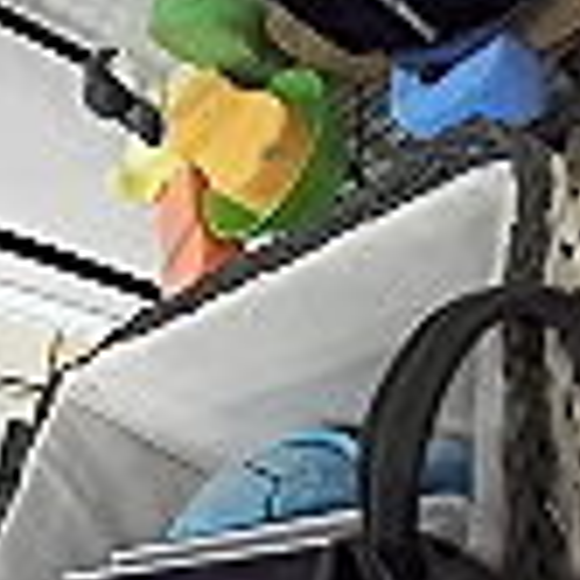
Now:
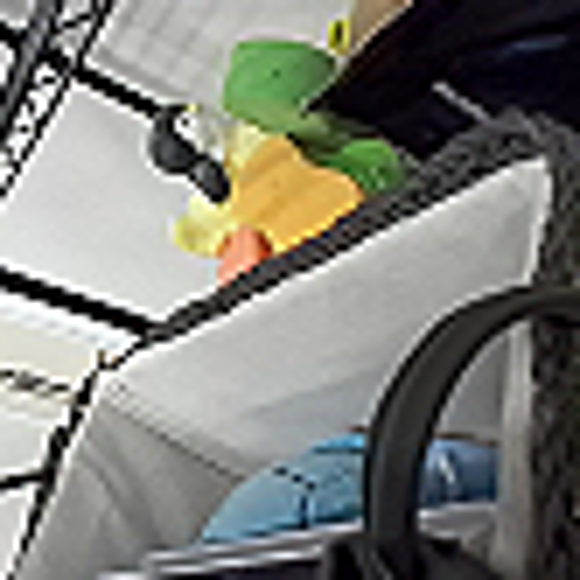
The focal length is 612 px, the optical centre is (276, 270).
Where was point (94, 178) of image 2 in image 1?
[33, 140]
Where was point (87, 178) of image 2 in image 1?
[26, 140]
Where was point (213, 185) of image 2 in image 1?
[149, 129]
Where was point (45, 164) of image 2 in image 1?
out of view
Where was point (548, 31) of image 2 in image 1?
out of view
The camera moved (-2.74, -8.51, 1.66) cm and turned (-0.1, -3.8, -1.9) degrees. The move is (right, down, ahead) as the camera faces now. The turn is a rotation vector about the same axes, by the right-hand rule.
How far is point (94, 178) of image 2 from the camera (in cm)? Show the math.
In image 1: (33, 140)
Lens distortion: small
Without the rotation = (33, 140) rotated by (0.1, 3.8, 1.9) degrees = (83, 135)
Shift in y = 135 - 178 = -43 px
Pixels from centre = 135 - 270 = -135 px
Depth = (focal length × move down - pixels from centre × move ahead) / shift = (612 × (-8.51) - (-135) × 1.66) / (-43) = (-5208.12 - (-224.1)) / (-43) = -4984.02 / (-43) = 115.9 cm
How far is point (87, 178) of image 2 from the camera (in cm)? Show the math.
In image 1: (26, 140)
Lens distortion: small
Without the rotation = (26, 140) rotated by (0.1, 3.8, 1.9) degrees = (76, 135)
Shift in y = 135 - 178 = -43 px
Pixels from centre = 135 - 270 = -135 px
Depth = (focal length × move down - pixels from centre × move ahead) / shift = (612 × (-8.51) - (-135) × 1.66) / (-43) = (-5208.12 - (-224.1)) / (-43) = -4984.02 / (-43) = 115.9 cm
